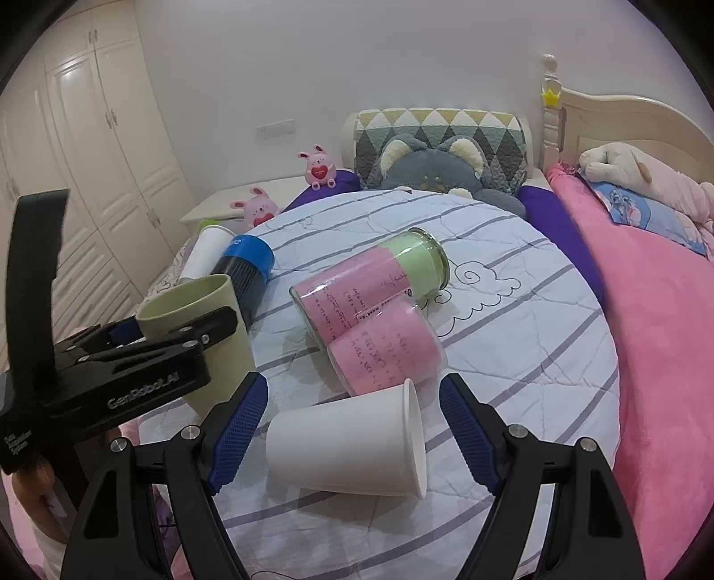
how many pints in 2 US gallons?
16 pints
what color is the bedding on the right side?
pink
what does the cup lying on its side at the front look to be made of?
It looks like it's made of paper.
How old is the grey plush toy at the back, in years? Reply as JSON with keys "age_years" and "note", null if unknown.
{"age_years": null, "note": "can't tell the toy's age from a photo"}
Is it the surface at (x=339, y=446) or the surface at (x=406, y=94) that's closer to the camera?
The surface at (x=339, y=446).
Now determine: the white paper cup @ (x=348, y=446) or the surface at (x=508, y=420), which is farther from the camera?
The surface at (x=508, y=420).
distance the white paper cup @ (x=348, y=446) and the quilt @ (x=513, y=348)
16.6 cm.
